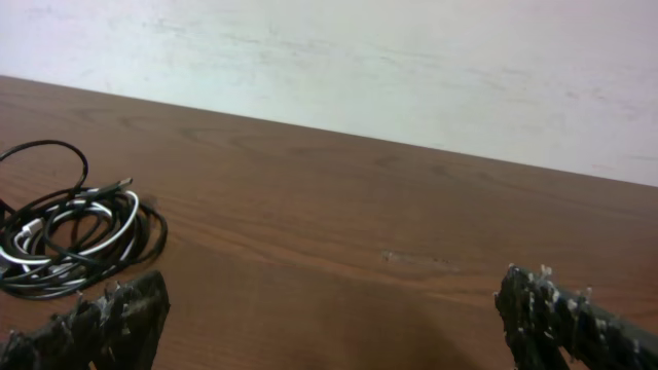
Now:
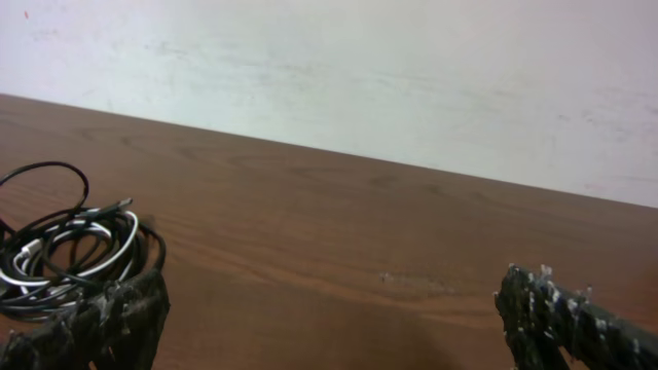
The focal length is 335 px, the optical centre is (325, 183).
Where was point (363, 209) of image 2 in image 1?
[366, 189]
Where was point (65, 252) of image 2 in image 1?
[66, 231]
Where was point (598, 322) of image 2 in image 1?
on the gripper
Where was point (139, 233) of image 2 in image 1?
[140, 213]
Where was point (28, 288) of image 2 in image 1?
[29, 266]
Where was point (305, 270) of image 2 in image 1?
[308, 250]
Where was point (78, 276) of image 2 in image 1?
[80, 255]
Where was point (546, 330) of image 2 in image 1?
on the gripper
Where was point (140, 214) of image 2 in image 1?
[140, 194]
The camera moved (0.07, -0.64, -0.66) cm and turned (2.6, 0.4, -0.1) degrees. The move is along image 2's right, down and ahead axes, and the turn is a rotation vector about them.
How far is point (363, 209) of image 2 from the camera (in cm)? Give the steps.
In image 1: (366, 189)
Lens distortion: small
Corrected for the turn = (366, 189) rotated by (-2.6, -0.4, 0.1) degrees = (364, 204)
Shift in y = 204 − 209 = -5 px, too small to triangulate
Depth ≈ 47.0 cm
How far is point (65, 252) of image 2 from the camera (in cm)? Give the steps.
In image 1: (66, 231)
Lens distortion: small
Corrected for the turn = (66, 231) rotated by (-2.6, -0.4, 0.1) degrees = (60, 246)
Shift in y = 246 − 252 = -6 px, too small to triangulate
Depth ≈ 33.6 cm
